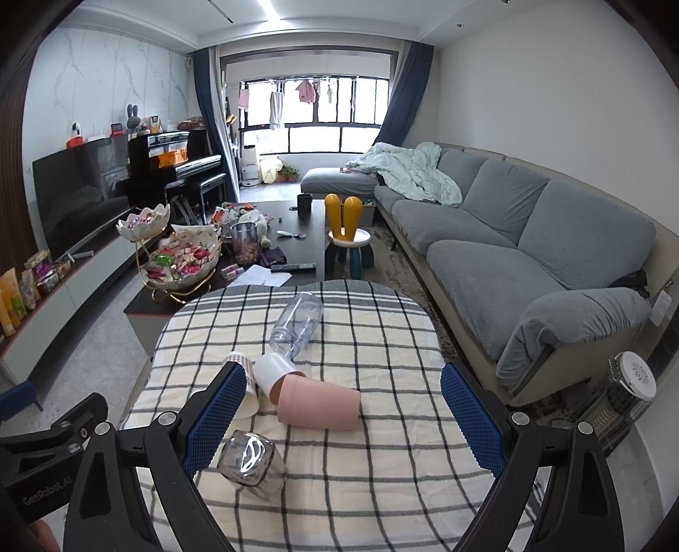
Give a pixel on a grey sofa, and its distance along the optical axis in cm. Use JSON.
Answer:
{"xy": [531, 255], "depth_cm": 110.4}

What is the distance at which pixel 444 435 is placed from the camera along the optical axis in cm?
32.6

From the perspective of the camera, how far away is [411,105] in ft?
8.524

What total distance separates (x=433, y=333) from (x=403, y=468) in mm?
296

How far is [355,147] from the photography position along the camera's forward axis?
4.279 metres

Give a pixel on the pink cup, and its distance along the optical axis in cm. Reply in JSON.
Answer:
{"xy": [321, 404], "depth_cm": 31.5}

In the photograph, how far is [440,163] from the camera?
2.208 m

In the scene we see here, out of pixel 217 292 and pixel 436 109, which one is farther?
pixel 436 109

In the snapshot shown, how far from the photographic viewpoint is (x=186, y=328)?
0.493 meters

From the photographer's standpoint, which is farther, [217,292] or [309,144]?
[309,144]

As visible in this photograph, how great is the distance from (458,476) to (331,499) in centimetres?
17.1

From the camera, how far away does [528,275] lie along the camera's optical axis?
2.989ft

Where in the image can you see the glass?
(253, 463)

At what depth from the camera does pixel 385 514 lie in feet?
0.752

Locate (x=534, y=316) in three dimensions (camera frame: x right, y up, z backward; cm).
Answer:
(44.1, -5.8, -48.6)

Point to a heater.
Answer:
(624, 395)

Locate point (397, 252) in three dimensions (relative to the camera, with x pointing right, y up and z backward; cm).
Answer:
(40.8, 29.2, -194.5)

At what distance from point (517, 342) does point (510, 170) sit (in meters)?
1.398

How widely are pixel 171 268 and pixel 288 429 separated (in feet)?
2.083

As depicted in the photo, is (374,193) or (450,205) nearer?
(450,205)

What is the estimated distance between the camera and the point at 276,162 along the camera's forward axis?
416.6 cm
